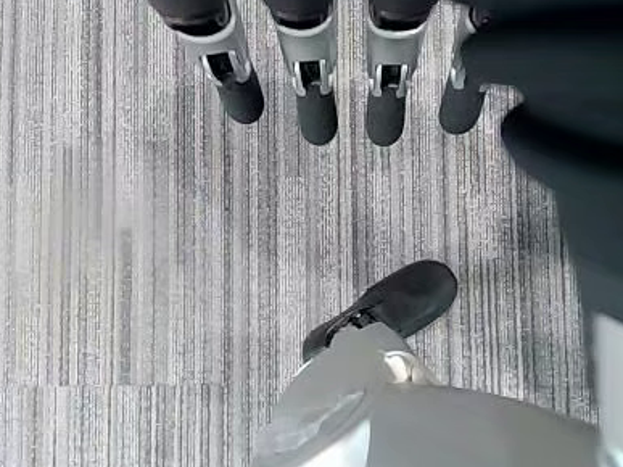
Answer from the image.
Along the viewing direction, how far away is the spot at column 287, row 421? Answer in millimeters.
275 millimeters
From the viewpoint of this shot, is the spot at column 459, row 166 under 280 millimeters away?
no
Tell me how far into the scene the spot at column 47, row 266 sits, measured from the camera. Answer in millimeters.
572 millimeters
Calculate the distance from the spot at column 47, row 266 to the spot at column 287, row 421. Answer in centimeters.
40.5 centimeters
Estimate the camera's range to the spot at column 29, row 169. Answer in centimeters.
57.3 centimeters
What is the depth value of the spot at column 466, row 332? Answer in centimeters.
51.3 centimeters
